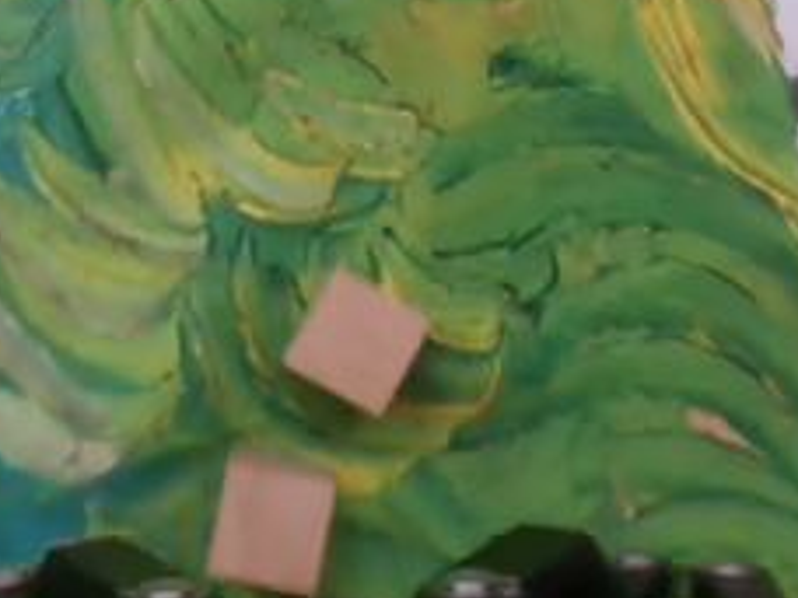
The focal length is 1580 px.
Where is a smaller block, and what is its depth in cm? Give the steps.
Location: (278, 498)
Edge pixels: (260, 584), (286, 465)
Apparent span = √((286 - 260)² + (584 - 465)²) = 122 px
Real span ≈ 2.1 cm
Distance from the camera = focal length · real span / apparent span = 1580 · 2.1 / 122 = 27.2 cm
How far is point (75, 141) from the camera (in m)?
0.303
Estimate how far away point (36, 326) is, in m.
0.301
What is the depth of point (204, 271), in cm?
30.1
